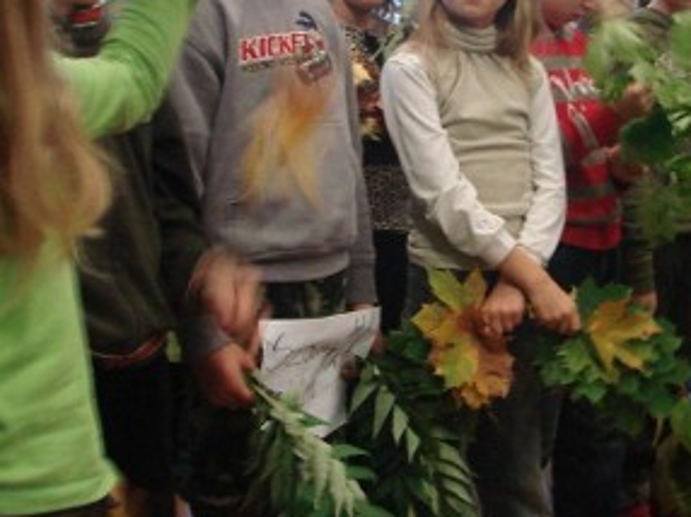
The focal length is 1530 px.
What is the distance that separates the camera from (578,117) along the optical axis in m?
2.99

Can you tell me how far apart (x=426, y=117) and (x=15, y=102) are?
1453 mm

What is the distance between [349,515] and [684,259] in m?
1.42

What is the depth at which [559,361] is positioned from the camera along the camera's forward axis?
2735mm

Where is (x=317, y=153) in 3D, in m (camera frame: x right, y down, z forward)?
(-0.04, -0.16, 2.39)

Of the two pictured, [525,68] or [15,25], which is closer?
[15,25]

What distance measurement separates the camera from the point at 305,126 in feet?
7.79

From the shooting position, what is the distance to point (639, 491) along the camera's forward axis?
3.43 meters

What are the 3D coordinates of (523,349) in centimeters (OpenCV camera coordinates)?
(32, 16, 277)

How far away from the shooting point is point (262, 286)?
232 centimetres

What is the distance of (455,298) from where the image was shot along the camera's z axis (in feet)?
8.59

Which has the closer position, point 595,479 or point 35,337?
point 35,337

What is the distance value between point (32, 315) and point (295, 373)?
1.10m

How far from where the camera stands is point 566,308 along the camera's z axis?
268 centimetres

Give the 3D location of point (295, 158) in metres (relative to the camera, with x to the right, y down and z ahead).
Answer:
(-0.08, -0.15, 2.36)

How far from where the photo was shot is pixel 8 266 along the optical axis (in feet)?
4.27

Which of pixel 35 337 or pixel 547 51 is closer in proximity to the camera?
pixel 35 337

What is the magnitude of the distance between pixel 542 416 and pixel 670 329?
0.97 ft

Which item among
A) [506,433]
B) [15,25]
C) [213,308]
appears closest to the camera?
[15,25]

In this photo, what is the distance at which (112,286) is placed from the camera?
2.07 metres

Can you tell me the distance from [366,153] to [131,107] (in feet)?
5.02

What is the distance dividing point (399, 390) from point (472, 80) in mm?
586

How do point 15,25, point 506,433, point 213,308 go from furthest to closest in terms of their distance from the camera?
point 506,433 → point 213,308 → point 15,25
